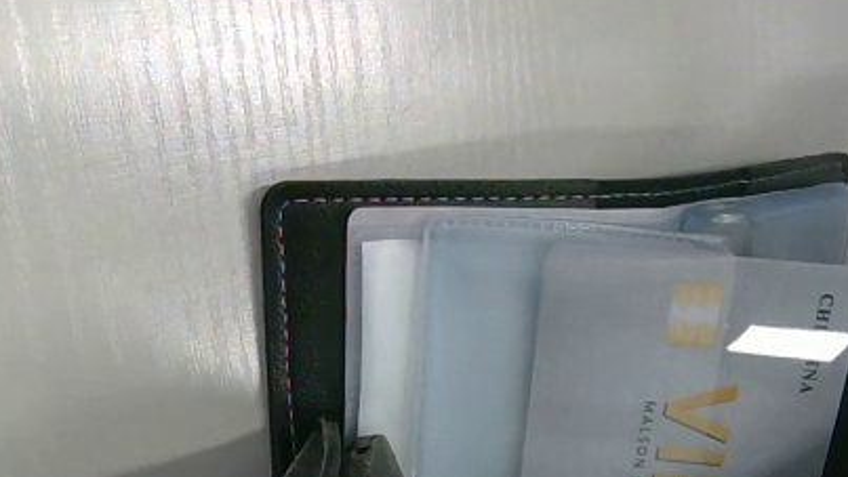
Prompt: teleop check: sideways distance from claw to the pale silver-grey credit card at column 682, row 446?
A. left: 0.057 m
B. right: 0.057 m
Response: B

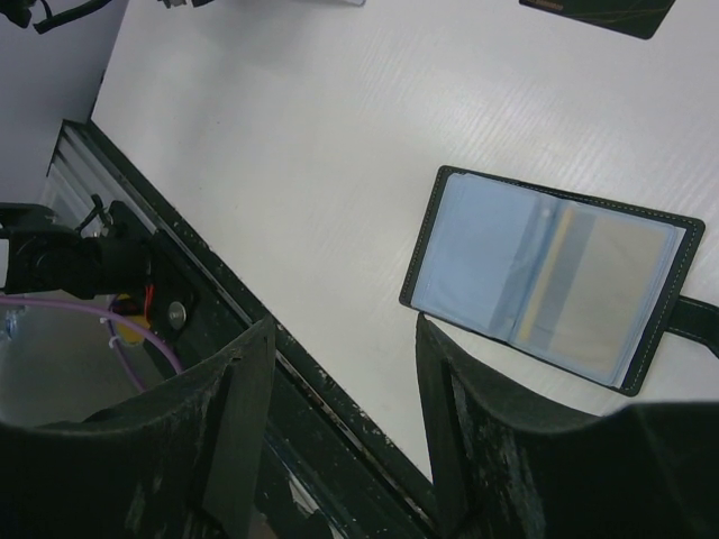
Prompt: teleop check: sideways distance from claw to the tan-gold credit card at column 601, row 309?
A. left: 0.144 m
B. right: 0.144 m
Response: B

